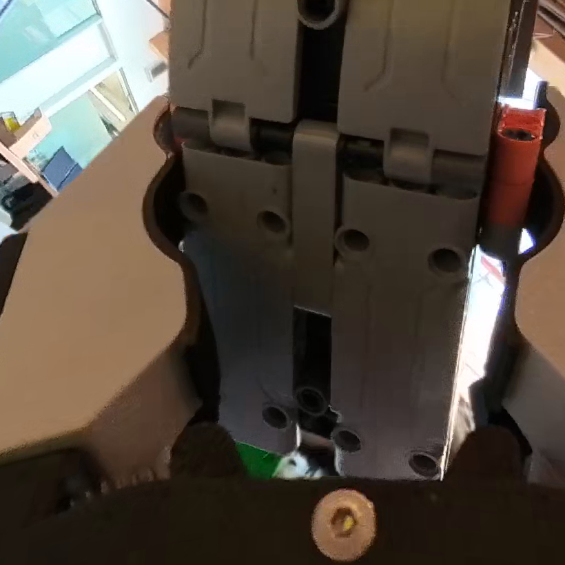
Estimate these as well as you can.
<question>If I'm looking through this camera, how far away is the surface at [408, 280]? I need it in inches. Just the number.</question>
<answer>3.9</answer>
<question>Taking 4 inches as the threshold, is the surface at [353, 406] beyond it from the camera? (yes/no)</question>
<answer>Yes</answer>
<question>How far is it from the surface at [162, 182] over to the surface at [353, 406]? I need it in inches. Just the number.</question>
<answer>2.3</answer>
<question>Where along the depth axis is the surface at [432, 536], counting from the camera? I need it in inches. Just the number.</question>
<answer>2.2</answer>
<question>Can you tell how far the surface at [14, 424] is from the camera? I need it in inches. Just the number.</question>
<answer>2.9</answer>
